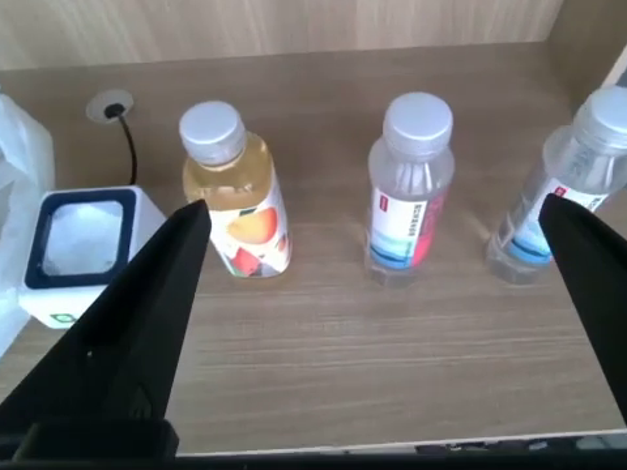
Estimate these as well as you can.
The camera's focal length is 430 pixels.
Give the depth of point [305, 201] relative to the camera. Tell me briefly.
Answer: The camera sees point [305, 201] at a depth of 470mm.
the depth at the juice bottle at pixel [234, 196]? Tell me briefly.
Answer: Measured from the camera, the juice bottle at pixel [234, 196] is 310mm away.
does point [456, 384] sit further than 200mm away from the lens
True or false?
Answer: true
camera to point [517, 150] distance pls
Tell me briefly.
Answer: From the viewpoint of this photo, point [517, 150] is 479mm away.
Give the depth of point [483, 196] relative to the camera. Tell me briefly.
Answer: The depth of point [483, 196] is 453mm.
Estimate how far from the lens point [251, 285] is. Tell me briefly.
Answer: Along the camera's viewing axis, point [251, 285] is 422mm out.
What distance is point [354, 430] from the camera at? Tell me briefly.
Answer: Point [354, 430] appears at a camera distance of 344mm.
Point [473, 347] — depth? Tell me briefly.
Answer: The z-distance from the camera to point [473, 347] is 372mm.
